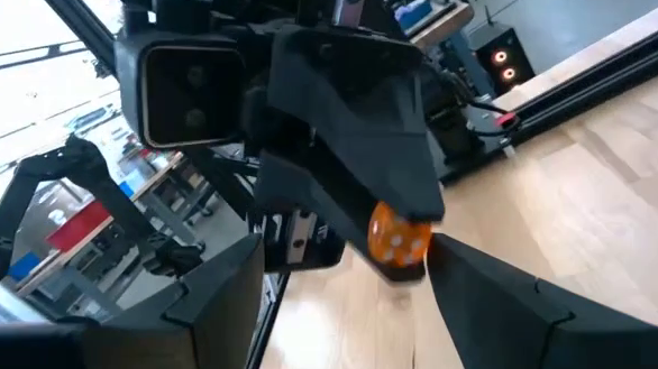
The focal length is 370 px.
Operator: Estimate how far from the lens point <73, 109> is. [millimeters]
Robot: Estimated at 3806 mm.
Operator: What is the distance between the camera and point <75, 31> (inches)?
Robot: 20.9 in.
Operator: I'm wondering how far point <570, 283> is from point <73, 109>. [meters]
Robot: Close to 4.657 m.
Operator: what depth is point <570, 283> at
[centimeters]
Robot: The depth is 31.4 cm.
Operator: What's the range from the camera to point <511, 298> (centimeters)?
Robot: The camera is 6.9 cm from point <511, 298>.
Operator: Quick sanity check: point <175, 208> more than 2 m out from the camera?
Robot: Yes.
